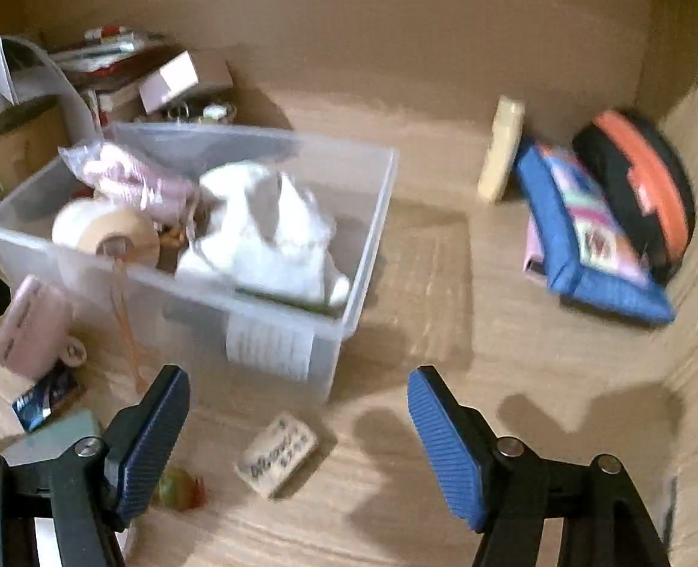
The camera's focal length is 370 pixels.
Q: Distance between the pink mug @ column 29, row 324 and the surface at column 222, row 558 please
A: About 6.0 inches.
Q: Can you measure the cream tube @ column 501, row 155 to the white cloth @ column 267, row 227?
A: Just about 8.8 inches.
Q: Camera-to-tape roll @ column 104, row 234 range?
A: The tape roll @ column 104, row 234 sits about 7.1 inches away.
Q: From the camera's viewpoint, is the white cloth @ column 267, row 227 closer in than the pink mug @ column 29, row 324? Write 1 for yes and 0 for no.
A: 0
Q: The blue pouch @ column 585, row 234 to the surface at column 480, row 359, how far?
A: Estimated: 4.4 inches.
